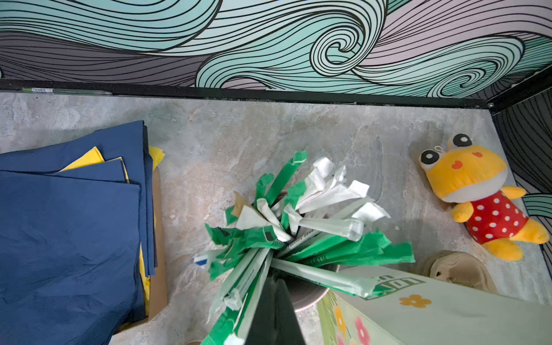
Query: At what distance from the camera does the point at (62, 304) appear?
Result: roughly 23.4 cm
Query: Say how far the point at (62, 304) is from the point at (181, 249).
Result: roughly 13.8 cm
Query: For this image, determine the depth of the point at (95, 233).
Result: roughly 25.4 cm
Query: The point at (241, 90) or the point at (158, 44), farther from camera?
Result: the point at (241, 90)
